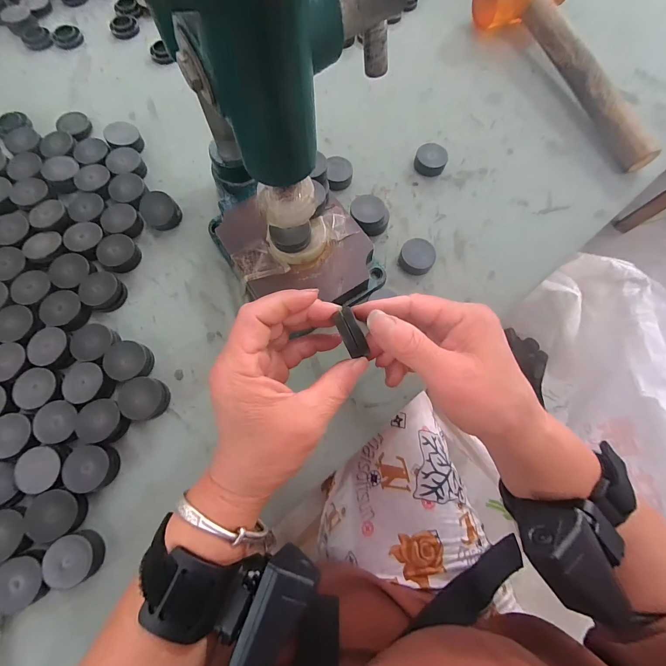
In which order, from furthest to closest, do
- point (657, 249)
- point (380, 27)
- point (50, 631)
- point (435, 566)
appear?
point (657, 249) > point (435, 566) > point (50, 631) > point (380, 27)

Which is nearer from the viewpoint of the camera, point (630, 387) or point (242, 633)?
point (242, 633)

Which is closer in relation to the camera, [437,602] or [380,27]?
[380,27]

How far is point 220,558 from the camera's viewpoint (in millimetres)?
176

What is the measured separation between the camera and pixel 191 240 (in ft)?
1.049

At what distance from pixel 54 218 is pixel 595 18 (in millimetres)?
718

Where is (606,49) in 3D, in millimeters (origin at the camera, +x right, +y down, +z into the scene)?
(363, -375, 432)

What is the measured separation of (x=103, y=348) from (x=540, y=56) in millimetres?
597

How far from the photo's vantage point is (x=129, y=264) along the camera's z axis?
30.4 cm

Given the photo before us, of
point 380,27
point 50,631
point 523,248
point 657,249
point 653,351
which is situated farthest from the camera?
point 657,249

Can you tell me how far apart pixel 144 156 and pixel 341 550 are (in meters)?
0.465

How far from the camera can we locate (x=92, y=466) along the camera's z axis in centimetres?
24.4

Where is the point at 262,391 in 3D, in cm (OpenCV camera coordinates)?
(-3.8, 3.1, 17.5)

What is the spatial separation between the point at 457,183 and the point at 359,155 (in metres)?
0.110

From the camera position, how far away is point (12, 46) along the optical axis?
1.287ft

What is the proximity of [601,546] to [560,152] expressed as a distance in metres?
0.393

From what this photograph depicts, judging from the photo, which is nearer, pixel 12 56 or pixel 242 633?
pixel 242 633

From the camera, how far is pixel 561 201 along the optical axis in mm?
345

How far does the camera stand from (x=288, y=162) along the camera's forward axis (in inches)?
7.40

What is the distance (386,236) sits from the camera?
32.8cm

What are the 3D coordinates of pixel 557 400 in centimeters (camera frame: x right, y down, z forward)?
(39.1, 11.8, 56.9)

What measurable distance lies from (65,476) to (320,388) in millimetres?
210

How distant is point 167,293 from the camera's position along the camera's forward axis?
11.91 inches
